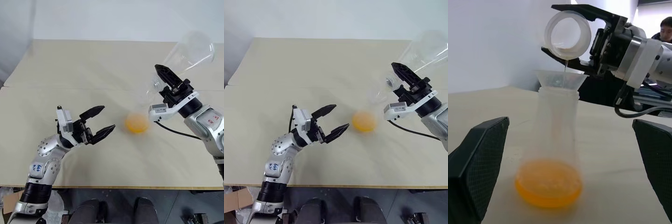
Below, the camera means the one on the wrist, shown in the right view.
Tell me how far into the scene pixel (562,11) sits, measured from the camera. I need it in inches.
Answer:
That's 8.4 in.
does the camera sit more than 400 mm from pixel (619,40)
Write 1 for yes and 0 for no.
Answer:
0
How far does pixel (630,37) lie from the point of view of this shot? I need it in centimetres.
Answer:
I'd say 21.7 cm.
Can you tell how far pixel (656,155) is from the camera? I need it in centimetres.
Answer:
Close to 7.8 cm.
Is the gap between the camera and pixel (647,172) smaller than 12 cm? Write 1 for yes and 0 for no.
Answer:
1
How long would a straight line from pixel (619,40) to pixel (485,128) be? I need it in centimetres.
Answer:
Just about 19.3 cm.
